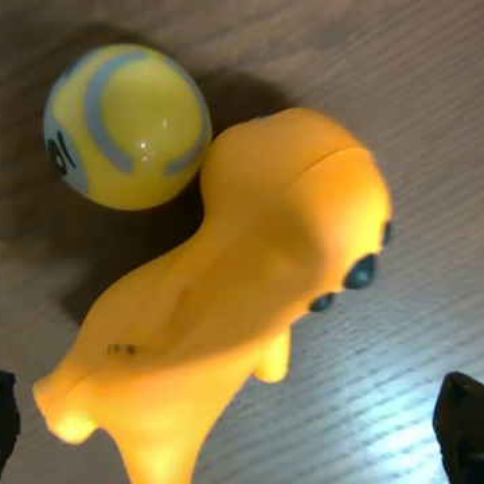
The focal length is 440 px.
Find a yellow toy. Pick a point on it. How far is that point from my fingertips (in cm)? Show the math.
Where the fingertips would meet: at (215, 397), depth ~ 9.5 cm
Yellow toy: at (184, 331), depth ~ 13.1 cm
Ahead = object depth - fingertip depth = 13.1 - 9.5 = 3.6 cm
Right of the fingertips ~ -1.0 cm
Down from the fingertips ~ -0.7 cm
Straight-line distance = sqrt(ahead**2 + right**2 + down**2) = sqrt(3.6**2 + (-1.0)**2 + (-0.7)**2) = 3.8 cm
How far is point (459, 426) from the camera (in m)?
0.092
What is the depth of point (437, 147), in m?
0.187
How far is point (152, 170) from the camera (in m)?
0.139
